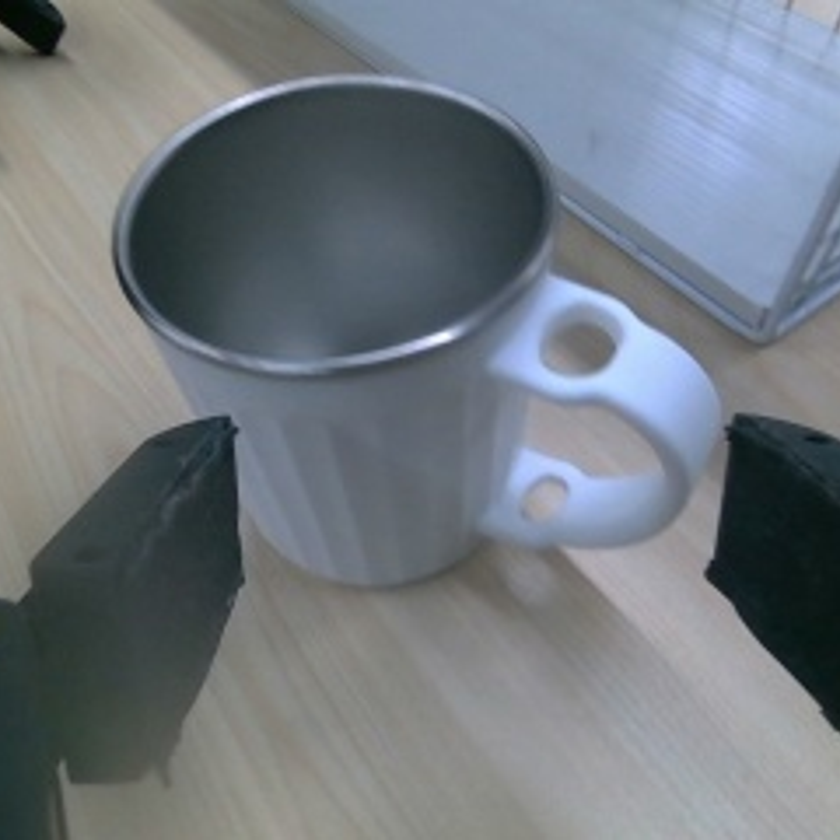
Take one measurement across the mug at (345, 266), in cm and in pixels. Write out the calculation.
Physical span: about 12.4 cm
Opposite edges: (227, 106), (551, 545)
Apparent span = sqrt((551 - 227)^2 + (545 - 106)^2) = 546 px
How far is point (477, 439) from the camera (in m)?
0.156
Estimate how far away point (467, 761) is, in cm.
18.1
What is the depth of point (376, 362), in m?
0.125
